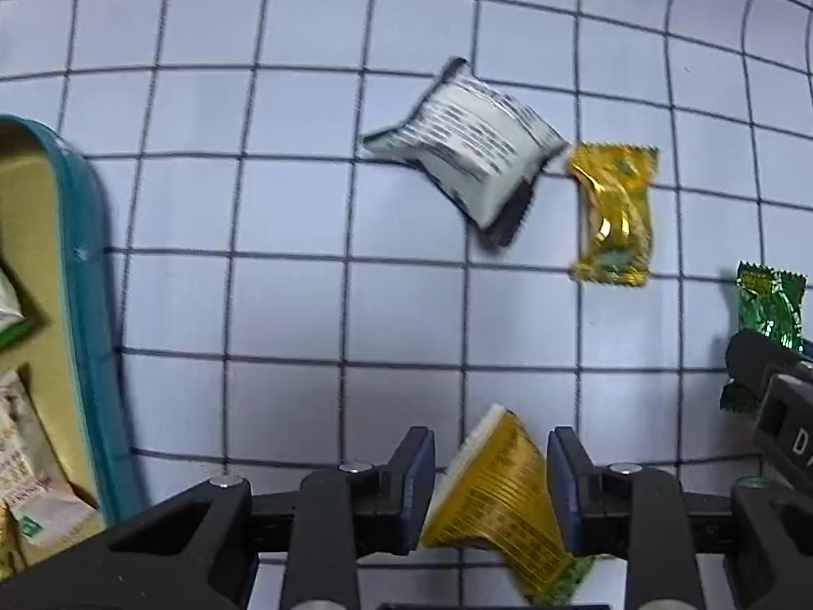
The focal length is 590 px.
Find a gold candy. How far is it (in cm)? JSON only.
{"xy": [615, 173], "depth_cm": 20.3}
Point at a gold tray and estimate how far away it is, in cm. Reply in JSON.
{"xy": [32, 199], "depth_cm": 17.1}
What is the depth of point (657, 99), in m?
0.227
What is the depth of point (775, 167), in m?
0.237
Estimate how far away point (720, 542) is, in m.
0.090
